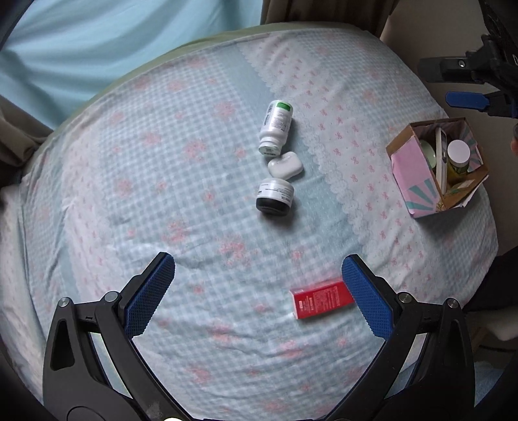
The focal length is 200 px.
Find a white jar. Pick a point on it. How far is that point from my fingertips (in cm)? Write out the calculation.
Where the fingertips would meet: pixel (258, 250), depth: about 13.1 cm
White jar: pixel (277, 120), depth: about 33.2 cm
Forward = object depth - fingertip depth = 33.2 - 13.1 = 20.1 cm
Right of the fingertips: about 3.3 cm
Down from the fingertips: about -17.1 cm
Distance = sqrt(forward^2 + right^2 + down^2) = sqrt(20.1^2 + 3.3^2 + (-17.1)^2) = 26.6 cm
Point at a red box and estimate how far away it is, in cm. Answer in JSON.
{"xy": [326, 296], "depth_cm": 26.2}
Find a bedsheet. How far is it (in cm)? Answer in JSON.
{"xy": [161, 165], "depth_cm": 35.4}
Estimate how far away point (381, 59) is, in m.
0.46
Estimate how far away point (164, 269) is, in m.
0.10
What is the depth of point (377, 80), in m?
0.42
